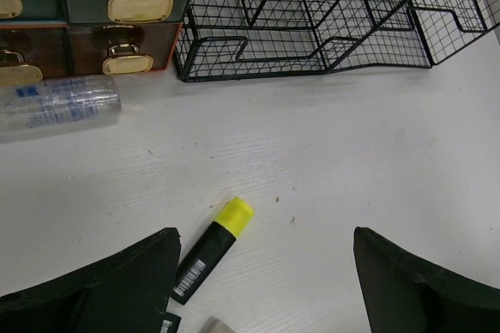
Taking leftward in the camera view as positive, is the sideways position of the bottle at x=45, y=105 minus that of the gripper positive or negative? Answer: Positive
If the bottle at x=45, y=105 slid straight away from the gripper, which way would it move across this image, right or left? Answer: Left
